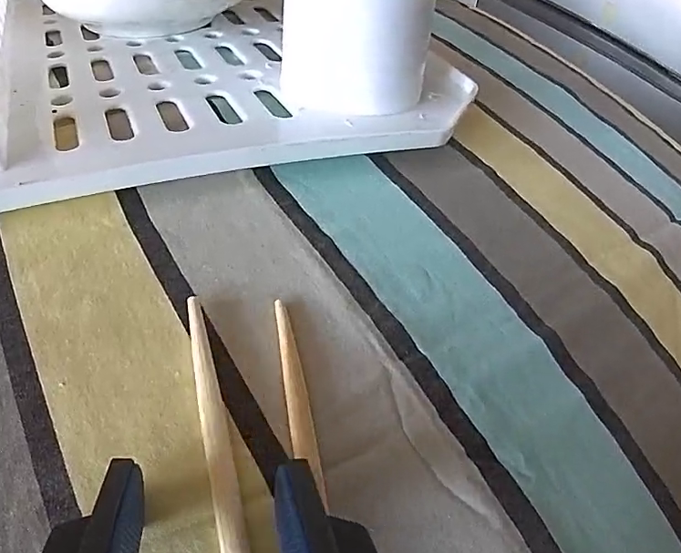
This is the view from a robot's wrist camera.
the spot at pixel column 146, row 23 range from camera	27 cm
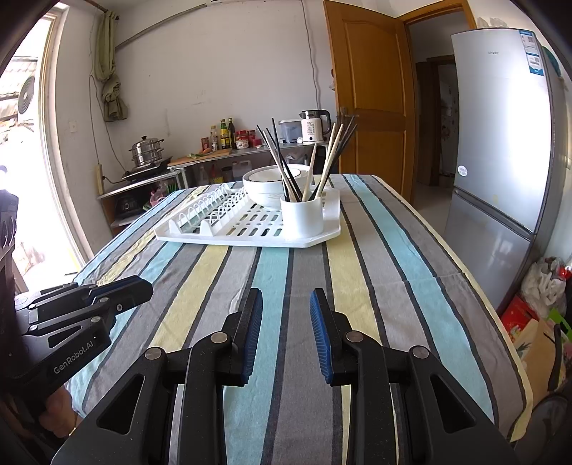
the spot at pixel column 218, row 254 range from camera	35 cm
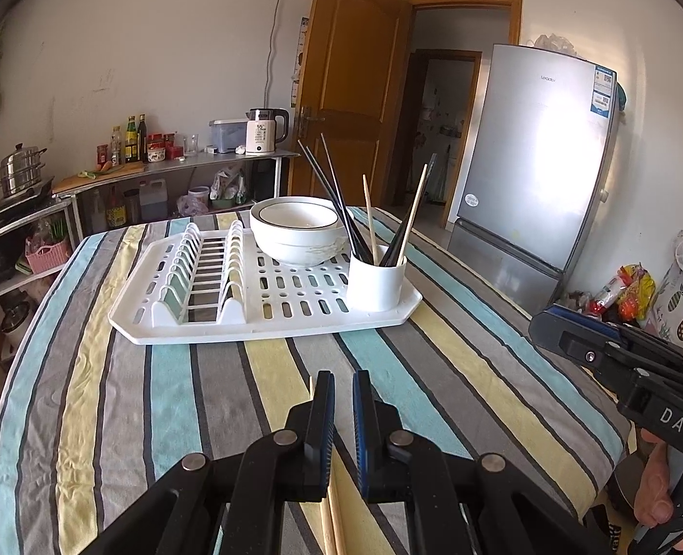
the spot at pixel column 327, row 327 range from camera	31 cm
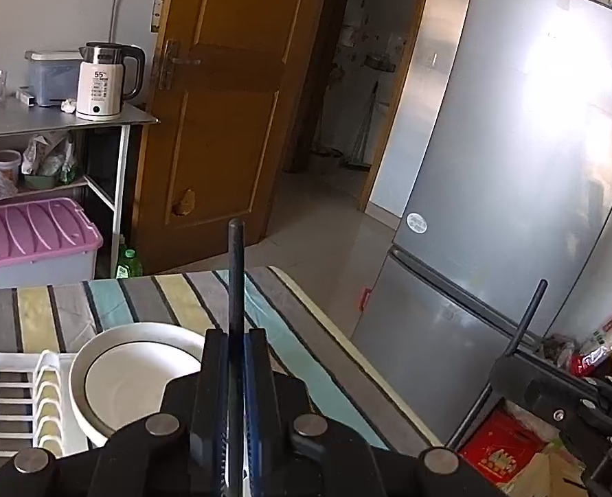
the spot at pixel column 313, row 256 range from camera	234 cm
